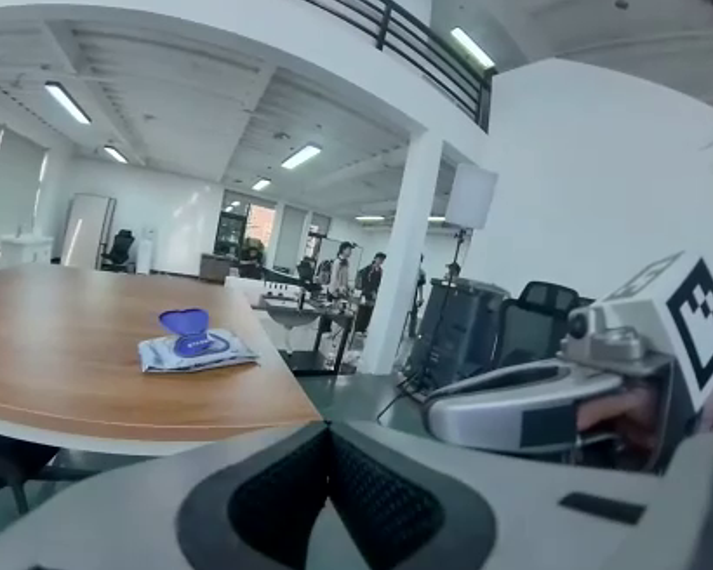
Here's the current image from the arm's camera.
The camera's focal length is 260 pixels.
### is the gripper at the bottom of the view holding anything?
no, there's nothing between its fingers.

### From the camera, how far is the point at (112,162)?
Approximately 382.6 centimeters.

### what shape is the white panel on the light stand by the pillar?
it's roughly rectangular.

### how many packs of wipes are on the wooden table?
there's one pack on the table.

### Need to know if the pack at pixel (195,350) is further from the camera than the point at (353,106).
Nope.

